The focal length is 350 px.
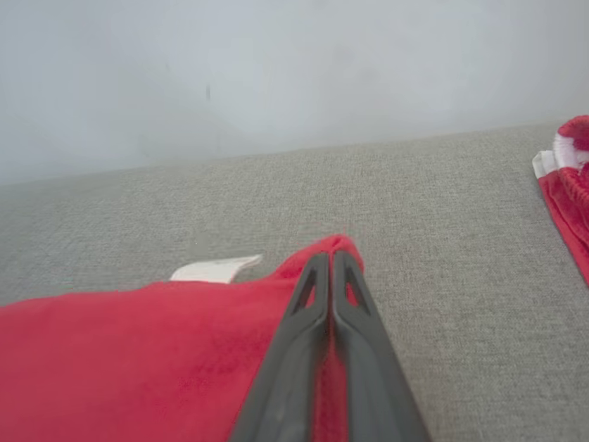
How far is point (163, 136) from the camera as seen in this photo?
18.64 inches

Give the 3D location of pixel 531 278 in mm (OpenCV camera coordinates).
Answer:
(110, 26, 146)

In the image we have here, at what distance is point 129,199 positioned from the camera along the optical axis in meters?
0.270

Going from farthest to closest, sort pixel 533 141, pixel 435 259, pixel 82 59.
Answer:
pixel 82 59
pixel 533 141
pixel 435 259

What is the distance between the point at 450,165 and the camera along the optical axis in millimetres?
229

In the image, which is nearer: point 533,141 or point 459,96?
point 533,141

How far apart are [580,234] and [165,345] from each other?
20.2cm

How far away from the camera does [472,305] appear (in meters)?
0.143

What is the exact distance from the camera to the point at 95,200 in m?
0.279

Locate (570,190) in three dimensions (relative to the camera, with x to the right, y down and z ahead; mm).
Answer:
(136, -16, 155)

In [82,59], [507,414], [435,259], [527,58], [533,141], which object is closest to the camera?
[507,414]

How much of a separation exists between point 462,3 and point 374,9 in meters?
0.084

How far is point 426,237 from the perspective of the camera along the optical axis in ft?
0.591

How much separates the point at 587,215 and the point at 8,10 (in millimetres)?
543

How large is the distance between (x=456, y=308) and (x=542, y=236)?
0.067 meters

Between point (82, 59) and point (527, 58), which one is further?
point (82, 59)

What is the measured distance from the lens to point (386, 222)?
0.641 ft

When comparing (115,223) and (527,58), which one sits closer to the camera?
(115,223)

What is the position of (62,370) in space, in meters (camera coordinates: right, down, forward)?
(-0.106, 0.069, 0.166)

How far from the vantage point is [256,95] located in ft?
1.379

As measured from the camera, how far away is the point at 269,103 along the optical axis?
42.3 centimetres

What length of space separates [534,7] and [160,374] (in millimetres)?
426

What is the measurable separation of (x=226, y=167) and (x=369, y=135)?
212 millimetres
